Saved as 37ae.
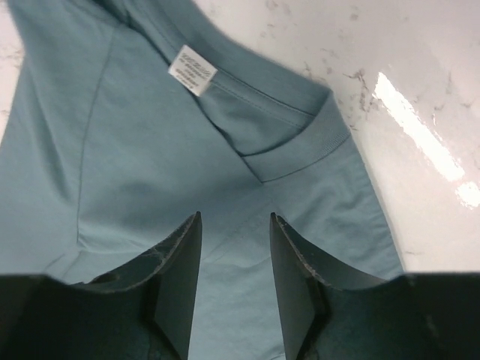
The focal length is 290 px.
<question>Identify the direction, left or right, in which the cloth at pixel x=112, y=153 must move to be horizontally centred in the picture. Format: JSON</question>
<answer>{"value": "right"}</answer>
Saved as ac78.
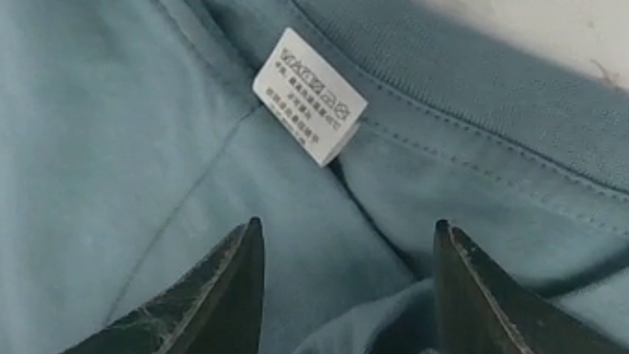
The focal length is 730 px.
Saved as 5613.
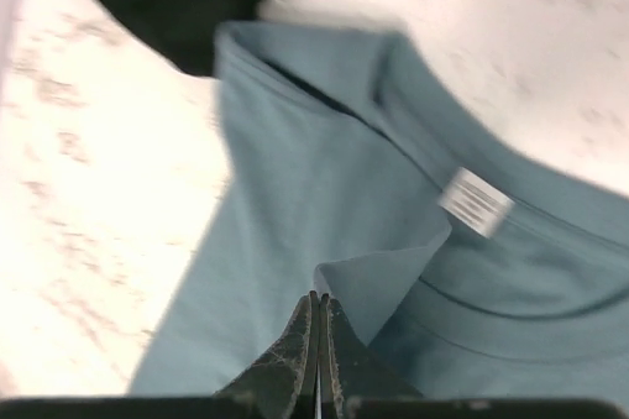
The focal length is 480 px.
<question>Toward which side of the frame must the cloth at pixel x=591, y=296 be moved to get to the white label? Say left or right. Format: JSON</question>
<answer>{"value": "left"}</answer>
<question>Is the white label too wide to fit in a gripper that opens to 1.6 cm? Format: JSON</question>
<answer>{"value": true}</answer>
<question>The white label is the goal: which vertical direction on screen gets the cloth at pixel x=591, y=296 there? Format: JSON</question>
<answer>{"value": "up"}</answer>
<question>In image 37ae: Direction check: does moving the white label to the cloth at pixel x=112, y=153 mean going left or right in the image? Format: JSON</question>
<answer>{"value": "left"}</answer>
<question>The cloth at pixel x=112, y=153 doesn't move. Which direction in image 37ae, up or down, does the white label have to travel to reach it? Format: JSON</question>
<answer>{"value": "down"}</answer>
